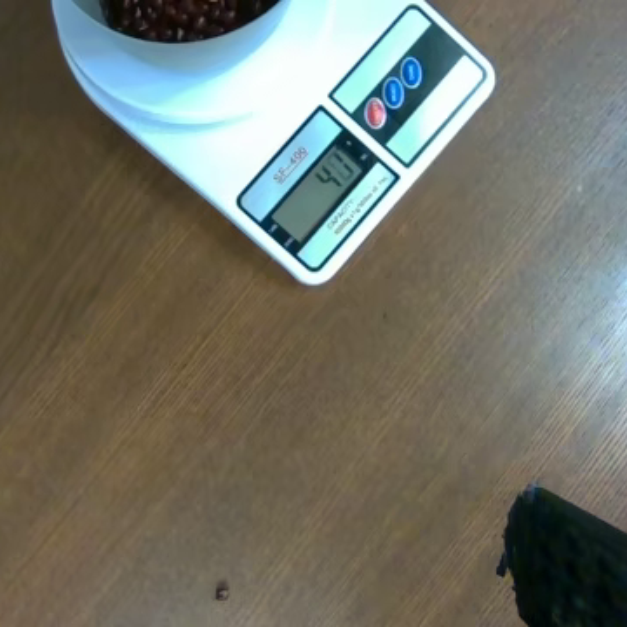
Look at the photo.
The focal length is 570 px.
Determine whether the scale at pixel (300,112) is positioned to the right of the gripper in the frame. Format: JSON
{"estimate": true}
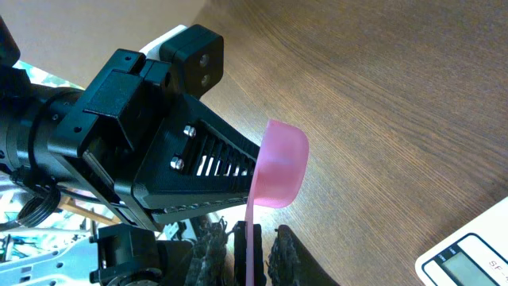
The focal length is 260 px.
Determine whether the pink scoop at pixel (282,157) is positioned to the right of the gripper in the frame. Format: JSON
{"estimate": true}
